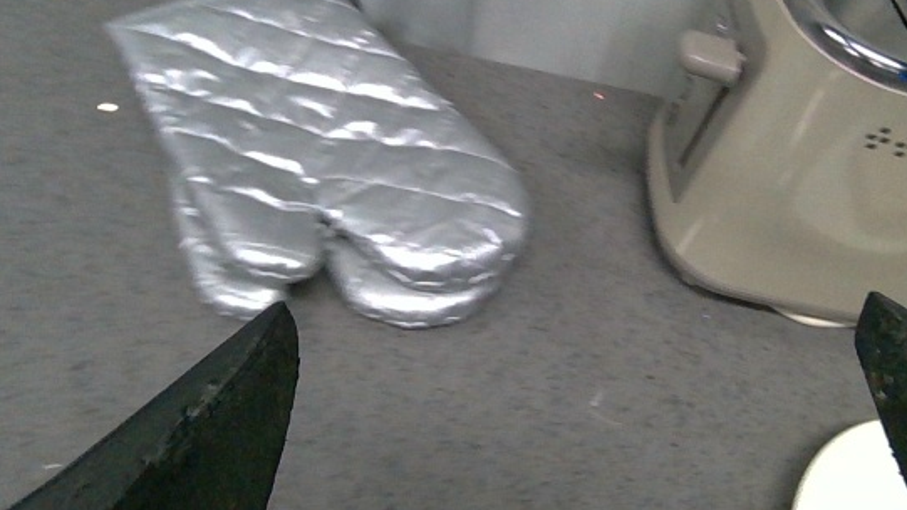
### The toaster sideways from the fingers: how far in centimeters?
13.9cm to the right

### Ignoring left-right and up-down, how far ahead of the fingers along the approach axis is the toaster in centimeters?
18.7cm

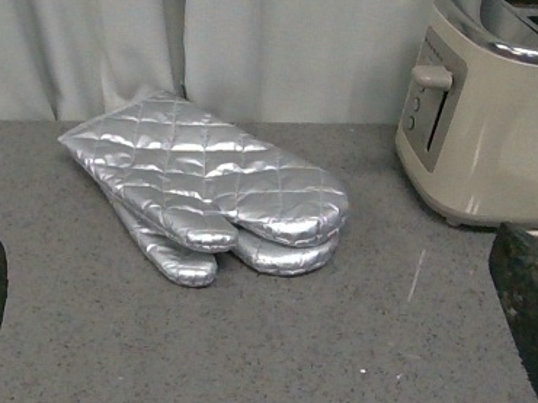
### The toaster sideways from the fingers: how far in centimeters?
25.9cm to the right

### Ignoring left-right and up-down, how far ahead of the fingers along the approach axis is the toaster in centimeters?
32.2cm

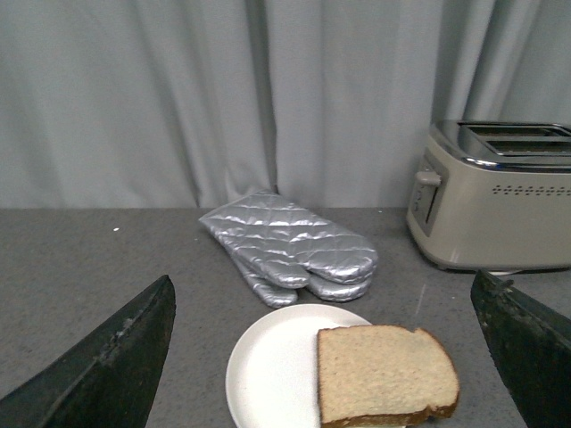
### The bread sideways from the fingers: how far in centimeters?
9.2cm to the right

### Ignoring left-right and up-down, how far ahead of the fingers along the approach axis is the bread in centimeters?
15.8cm

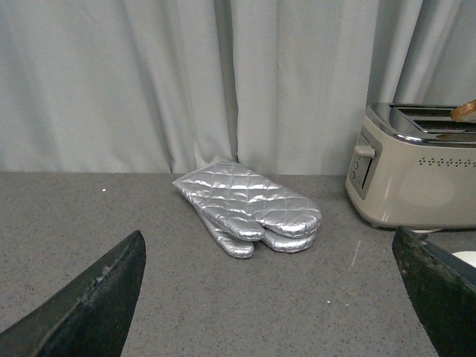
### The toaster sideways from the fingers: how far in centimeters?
26.0cm to the right

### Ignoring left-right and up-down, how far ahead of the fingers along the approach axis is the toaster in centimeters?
32.1cm

